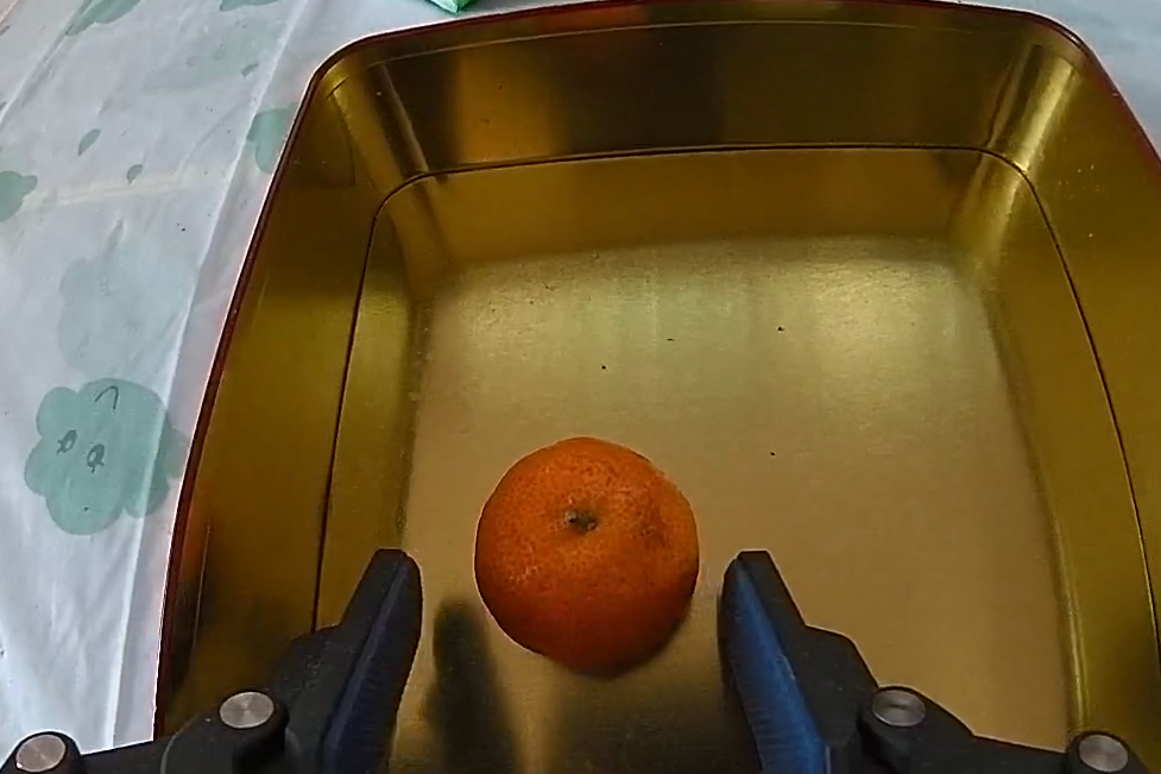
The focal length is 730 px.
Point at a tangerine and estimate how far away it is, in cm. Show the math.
Pixel: (586, 548)
Opposite edges: (485, 502), (689, 604)
Span in pixels = √((689 − 485)² + (604 − 502)²) = 228 px
Physical span ≈ 3.7 cm
Depth = focal length × physical span ÷ span in pixels = 730 × 3.7 ÷ 228 = 11.8 cm
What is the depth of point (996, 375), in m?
0.143
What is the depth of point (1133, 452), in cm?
12.5
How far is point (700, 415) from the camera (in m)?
0.149
